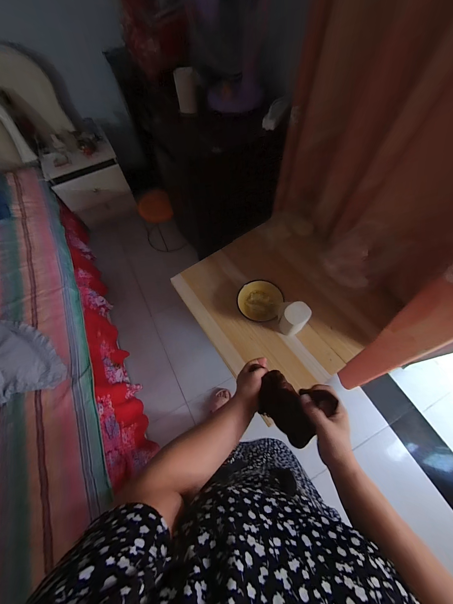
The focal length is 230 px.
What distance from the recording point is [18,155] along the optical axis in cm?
135.6

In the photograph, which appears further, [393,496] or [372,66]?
[393,496]

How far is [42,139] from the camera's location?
1413 mm

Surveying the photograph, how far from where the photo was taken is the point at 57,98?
1.41 m

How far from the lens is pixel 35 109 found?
1419 mm

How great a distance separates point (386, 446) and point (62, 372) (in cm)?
154.3

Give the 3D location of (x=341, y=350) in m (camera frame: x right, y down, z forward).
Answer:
(0.420, 0.176, 0.824)

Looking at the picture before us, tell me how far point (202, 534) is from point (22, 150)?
2.01 m

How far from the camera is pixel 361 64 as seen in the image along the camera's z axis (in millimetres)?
620

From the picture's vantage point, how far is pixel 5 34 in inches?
47.93

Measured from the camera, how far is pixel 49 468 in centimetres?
74.0

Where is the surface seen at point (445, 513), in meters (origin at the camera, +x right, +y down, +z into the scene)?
(0.982, 0.948, 1.015)

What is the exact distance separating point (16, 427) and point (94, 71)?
1.96 m

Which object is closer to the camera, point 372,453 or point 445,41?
point 445,41

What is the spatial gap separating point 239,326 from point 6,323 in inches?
39.13

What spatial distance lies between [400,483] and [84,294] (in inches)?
72.92

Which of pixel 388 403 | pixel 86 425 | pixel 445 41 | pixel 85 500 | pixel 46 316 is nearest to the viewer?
pixel 445 41

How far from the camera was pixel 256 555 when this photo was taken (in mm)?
221

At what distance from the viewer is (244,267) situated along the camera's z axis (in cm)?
99.0

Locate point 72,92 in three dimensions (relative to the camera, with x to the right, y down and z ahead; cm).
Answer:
(-96.8, -131.4, 142.0)

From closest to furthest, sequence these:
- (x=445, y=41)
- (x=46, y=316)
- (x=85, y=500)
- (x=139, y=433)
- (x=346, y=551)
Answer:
1. (x=346, y=551)
2. (x=445, y=41)
3. (x=85, y=500)
4. (x=46, y=316)
5. (x=139, y=433)

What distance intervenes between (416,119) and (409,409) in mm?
1343
